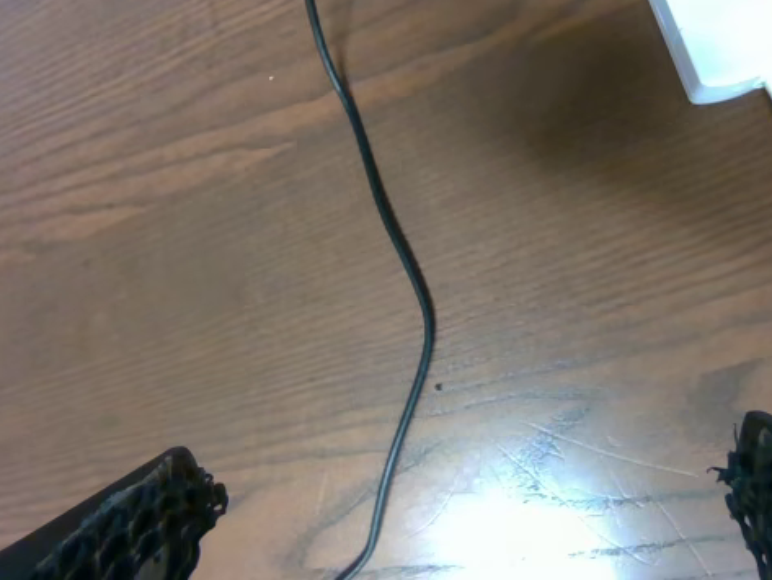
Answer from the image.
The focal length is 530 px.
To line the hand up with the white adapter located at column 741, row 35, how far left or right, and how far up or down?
The offset is 12 cm right and 7 cm up.

